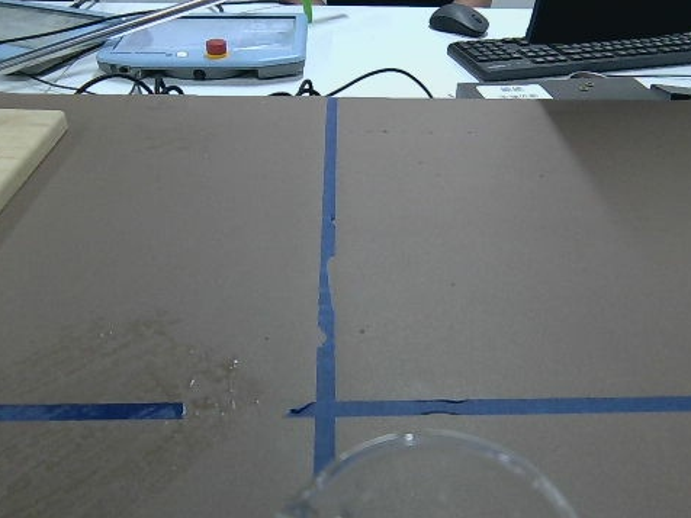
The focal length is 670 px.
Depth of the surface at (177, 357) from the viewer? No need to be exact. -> I'd estimate 15 inches.
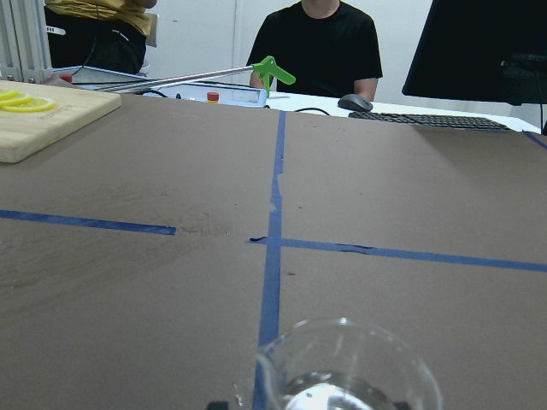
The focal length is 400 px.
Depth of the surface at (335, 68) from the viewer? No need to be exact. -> I'd estimate 60 inches.
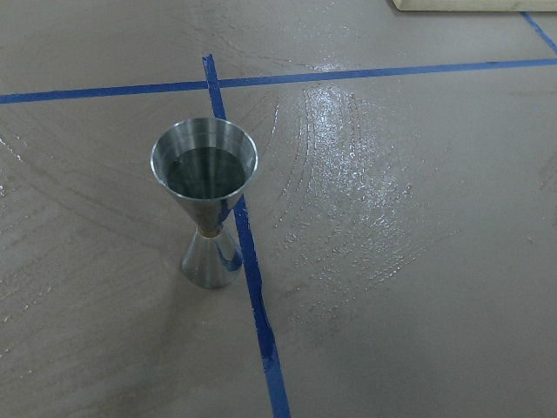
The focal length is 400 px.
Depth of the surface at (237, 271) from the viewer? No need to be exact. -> I'd estimate 11 inches.
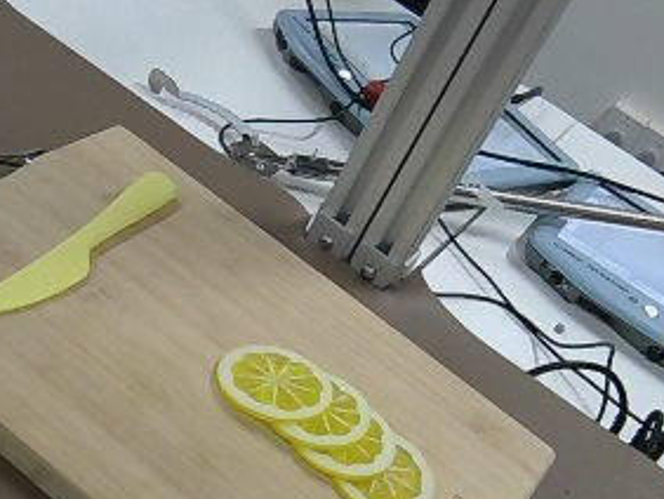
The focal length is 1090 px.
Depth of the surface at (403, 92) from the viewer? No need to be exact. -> I'd estimate 25 inches.
